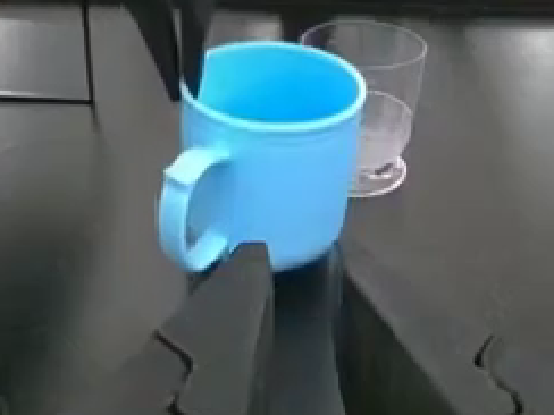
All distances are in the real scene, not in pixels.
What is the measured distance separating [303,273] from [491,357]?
0.311 meters

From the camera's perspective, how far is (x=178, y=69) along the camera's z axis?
330mm

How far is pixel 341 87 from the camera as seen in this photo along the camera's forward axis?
13.60 inches

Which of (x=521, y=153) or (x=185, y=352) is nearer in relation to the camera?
(x=185, y=352)

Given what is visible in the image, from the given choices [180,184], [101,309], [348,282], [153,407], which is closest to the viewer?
[153,407]

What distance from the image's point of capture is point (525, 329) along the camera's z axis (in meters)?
0.353

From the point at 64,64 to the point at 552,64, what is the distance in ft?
1.322

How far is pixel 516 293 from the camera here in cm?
37.4

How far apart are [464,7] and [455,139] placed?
0.904 ft

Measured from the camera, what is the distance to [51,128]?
1.649ft

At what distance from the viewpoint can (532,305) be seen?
0.366 m

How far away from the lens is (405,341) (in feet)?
0.249

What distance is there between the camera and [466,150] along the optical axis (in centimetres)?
49.0

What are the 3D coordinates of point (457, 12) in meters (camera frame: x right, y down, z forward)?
(0.175, -0.190, 0.713)

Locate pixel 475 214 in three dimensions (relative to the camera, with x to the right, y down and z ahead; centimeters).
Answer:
(11.3, 0.3, 43.0)

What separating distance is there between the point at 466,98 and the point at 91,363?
13.96 inches

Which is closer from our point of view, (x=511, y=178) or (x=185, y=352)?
(x=185, y=352)

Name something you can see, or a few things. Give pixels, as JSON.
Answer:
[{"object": "small clear cup", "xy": [382, 103]}]
